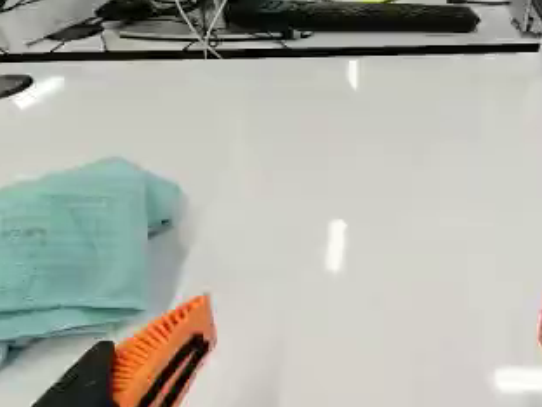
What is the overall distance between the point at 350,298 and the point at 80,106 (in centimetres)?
46.9

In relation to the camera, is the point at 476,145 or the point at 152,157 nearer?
the point at 476,145

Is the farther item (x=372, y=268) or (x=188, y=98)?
(x=188, y=98)

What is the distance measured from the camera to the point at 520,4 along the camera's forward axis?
2.134 feet

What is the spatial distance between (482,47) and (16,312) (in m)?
0.684

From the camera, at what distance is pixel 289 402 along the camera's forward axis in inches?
9.43

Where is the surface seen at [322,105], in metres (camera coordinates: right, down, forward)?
(0.067, -0.125, 0.536)

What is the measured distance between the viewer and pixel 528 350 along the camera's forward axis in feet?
0.749

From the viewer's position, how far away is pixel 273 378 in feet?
0.828

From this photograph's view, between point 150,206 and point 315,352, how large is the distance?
184 millimetres

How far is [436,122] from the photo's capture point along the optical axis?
1.530ft

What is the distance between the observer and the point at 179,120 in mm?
544

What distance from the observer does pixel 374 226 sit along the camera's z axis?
1.122 feet

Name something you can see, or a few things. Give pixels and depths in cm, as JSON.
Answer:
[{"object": "white table", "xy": [341, 164], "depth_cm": 42.3}]

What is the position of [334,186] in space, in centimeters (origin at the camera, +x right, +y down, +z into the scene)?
(6.1, -1.5, 39.6)

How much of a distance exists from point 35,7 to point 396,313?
2.607 ft

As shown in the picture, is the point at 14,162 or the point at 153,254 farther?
the point at 14,162

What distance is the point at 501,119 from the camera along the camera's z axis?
1.490ft
